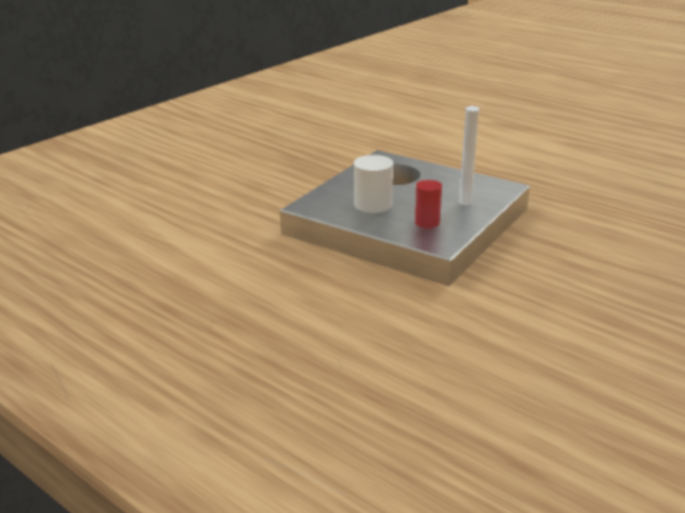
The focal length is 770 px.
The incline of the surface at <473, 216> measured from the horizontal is 0 deg.
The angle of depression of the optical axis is 30 deg.
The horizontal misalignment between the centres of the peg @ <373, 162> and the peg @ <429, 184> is 3.0 centimetres.
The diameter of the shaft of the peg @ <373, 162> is 1.7 centimetres.
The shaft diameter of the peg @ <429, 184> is 1.1 centimetres.
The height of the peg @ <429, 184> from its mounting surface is 1.8 centimetres.
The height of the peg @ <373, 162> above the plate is 2.0 centimetres.
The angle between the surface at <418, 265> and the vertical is 0 deg.
